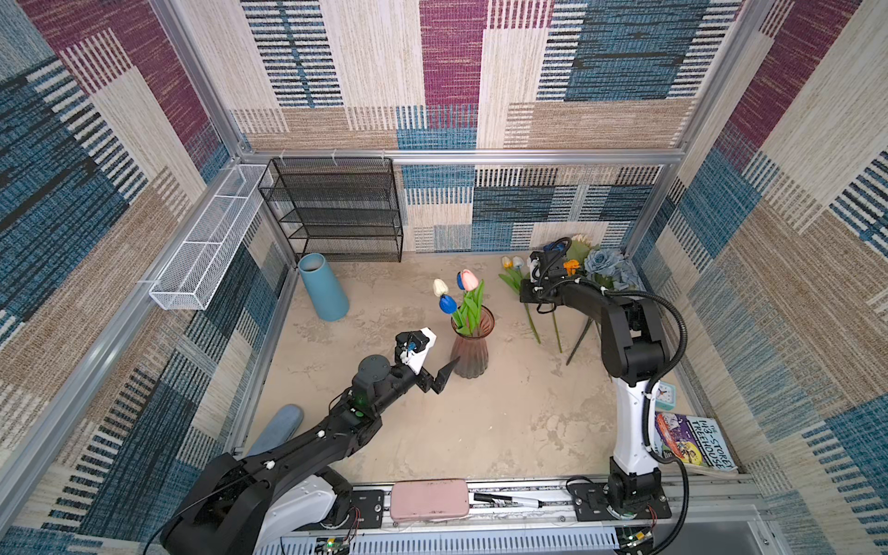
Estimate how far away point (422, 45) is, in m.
0.772
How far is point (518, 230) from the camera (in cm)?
122.9
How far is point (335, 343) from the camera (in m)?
1.013
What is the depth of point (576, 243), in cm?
114.4
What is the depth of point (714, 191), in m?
0.880
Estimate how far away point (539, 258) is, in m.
0.914
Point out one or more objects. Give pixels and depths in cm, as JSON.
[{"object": "teal ceramic vase", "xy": [322, 286], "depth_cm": 92.0}, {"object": "black wire shelf rack", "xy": [337, 209], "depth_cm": 112.5}]
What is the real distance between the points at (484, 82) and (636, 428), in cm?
81.5
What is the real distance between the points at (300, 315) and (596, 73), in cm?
103.7
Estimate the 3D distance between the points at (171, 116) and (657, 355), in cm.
105.8
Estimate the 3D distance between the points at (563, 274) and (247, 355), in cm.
88.7
